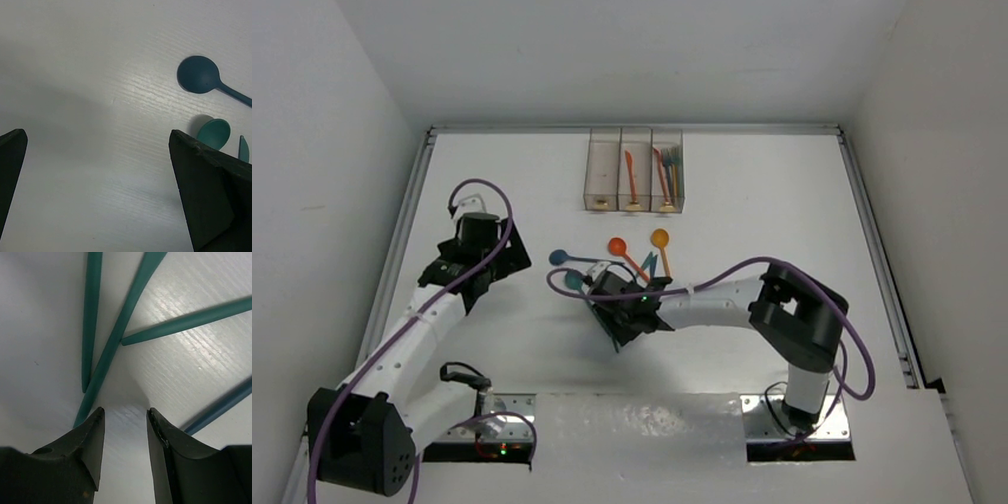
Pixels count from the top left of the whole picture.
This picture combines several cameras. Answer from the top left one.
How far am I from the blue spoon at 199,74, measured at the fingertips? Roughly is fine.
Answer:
0.16 meters
